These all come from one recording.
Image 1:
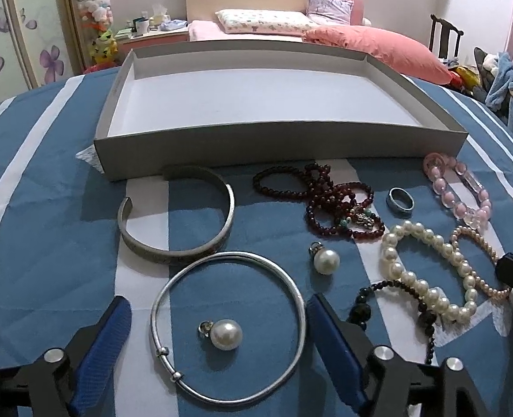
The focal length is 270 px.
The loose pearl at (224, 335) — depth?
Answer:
about 4 inches
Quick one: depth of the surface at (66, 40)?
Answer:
about 51 inches
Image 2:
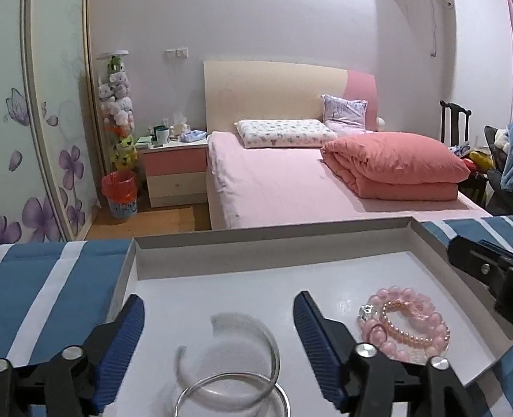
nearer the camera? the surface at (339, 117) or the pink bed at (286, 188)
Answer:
the pink bed at (286, 188)
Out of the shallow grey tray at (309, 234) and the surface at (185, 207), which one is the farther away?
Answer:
the surface at (185, 207)
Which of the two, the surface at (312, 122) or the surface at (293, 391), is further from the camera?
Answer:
the surface at (312, 122)
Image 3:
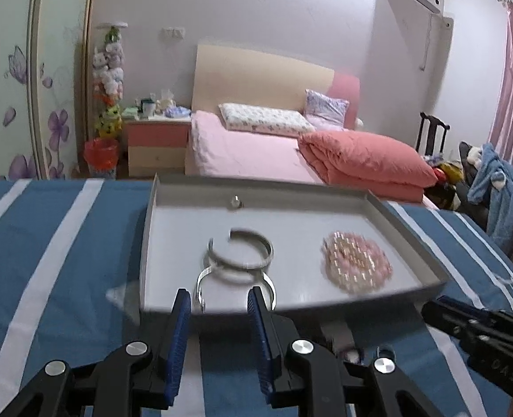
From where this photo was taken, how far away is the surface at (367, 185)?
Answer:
about 50 inches
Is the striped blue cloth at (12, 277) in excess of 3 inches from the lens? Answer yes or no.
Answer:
yes
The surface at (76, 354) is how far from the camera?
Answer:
about 5 inches
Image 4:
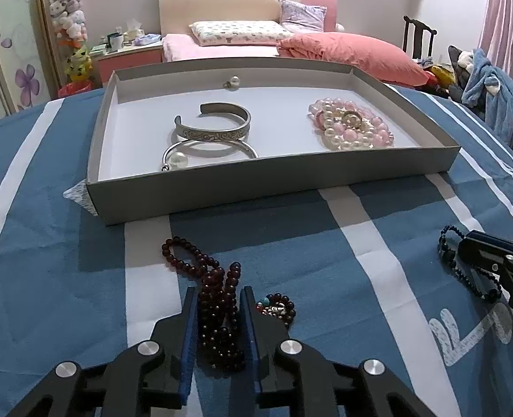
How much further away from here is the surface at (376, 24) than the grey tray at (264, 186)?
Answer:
about 77 inches
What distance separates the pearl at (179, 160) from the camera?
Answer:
about 7 inches
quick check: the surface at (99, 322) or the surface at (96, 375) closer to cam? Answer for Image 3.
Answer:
the surface at (96, 375)
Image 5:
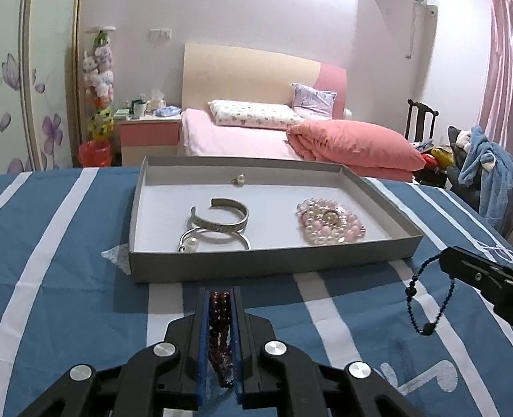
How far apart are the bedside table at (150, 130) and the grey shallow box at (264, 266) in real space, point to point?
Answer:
about 72 inches
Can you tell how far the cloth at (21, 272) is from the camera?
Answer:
about 7 inches
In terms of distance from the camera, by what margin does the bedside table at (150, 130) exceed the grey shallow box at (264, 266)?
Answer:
about 61 inches
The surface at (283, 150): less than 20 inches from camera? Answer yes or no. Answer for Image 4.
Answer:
yes
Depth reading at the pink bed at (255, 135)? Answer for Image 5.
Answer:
about 67 inches
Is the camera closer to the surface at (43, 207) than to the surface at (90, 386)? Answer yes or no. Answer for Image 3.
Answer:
no
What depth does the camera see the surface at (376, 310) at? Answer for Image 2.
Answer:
about 8 inches
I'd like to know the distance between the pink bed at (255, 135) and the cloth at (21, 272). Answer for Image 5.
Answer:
about 64 inches
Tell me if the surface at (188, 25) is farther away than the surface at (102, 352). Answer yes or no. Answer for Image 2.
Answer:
yes
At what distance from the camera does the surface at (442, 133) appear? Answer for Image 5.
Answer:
about 94 inches
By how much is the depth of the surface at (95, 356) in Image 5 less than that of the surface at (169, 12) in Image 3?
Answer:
58 inches
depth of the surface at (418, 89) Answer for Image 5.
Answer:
about 102 inches
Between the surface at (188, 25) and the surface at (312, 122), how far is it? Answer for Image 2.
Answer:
about 47 inches
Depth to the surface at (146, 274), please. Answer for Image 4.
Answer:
about 5 inches
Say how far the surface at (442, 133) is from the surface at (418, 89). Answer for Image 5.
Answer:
about 24 inches
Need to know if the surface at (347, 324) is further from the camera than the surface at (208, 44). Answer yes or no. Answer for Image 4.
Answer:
no
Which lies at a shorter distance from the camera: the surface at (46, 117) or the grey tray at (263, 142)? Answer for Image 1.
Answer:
the grey tray at (263, 142)
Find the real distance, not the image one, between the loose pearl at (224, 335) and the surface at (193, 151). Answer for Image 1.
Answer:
about 4 inches
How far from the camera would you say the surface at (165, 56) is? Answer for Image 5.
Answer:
about 72 inches
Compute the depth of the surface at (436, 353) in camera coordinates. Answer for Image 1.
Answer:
about 4 inches
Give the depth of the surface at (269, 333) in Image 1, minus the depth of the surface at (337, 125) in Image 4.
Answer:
-5 inches
